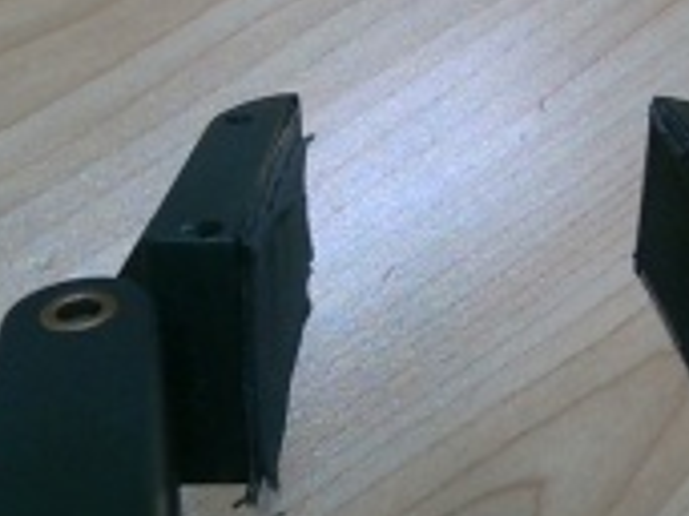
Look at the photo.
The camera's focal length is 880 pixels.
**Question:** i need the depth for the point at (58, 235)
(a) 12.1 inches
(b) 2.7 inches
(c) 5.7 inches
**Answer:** c

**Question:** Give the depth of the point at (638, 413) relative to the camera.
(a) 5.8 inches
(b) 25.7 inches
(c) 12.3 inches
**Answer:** a

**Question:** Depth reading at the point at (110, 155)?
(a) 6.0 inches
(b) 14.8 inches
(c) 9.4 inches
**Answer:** a

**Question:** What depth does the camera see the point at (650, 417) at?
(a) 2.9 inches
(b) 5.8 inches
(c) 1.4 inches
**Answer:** b

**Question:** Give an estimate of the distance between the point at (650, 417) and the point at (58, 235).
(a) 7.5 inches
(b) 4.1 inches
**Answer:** b

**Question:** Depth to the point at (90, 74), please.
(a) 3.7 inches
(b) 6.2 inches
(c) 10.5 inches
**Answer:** b

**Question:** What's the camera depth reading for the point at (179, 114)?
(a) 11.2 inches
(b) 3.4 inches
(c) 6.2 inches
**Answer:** c

